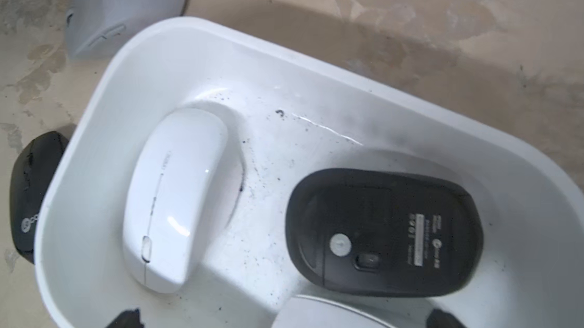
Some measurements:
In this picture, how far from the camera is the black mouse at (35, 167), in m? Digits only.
0.259
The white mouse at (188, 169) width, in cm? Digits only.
6.6
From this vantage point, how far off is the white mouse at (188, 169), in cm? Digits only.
21.3
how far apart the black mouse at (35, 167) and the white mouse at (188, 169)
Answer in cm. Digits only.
13.4
